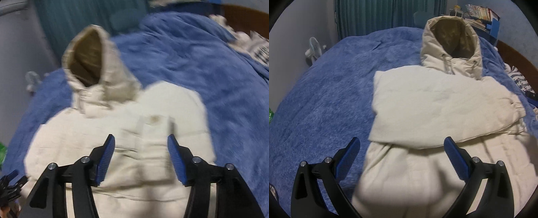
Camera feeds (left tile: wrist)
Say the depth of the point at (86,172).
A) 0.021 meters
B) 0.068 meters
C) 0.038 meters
B)

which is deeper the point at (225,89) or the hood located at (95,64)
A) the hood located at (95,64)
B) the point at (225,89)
A)

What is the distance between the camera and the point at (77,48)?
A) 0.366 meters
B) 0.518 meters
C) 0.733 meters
A)

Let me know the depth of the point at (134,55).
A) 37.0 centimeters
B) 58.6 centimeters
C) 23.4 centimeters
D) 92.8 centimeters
B)

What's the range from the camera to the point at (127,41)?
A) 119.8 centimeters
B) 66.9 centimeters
B)

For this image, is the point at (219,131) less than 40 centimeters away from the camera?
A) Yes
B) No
A)

